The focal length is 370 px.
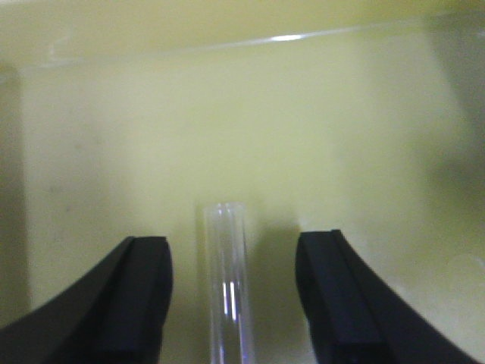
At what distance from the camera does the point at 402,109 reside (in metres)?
0.152

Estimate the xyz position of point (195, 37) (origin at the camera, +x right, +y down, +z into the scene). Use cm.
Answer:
(-1.6, -5.3, 15.4)

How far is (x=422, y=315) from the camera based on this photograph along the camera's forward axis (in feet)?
0.412

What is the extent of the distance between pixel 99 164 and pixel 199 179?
3.9cm

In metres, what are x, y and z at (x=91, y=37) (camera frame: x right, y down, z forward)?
(-0.055, -0.050, 0.145)

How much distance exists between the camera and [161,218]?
142 mm

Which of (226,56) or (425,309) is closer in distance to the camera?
(425,309)

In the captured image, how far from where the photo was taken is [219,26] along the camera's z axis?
0.151m

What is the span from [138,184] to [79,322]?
0.082 meters

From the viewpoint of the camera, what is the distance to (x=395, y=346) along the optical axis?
65 millimetres

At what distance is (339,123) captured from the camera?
0.151 meters

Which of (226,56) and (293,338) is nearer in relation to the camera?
(293,338)

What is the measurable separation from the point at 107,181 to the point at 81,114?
0.030 meters

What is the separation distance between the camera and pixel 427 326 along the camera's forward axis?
0.069 metres

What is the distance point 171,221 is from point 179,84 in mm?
57

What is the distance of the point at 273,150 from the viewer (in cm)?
14.8

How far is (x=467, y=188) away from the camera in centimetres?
14.2

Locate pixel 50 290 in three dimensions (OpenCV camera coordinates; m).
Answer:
(-0.065, 0.044, 0.134)

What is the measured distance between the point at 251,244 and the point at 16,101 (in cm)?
11.0

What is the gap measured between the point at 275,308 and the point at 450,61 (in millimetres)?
123
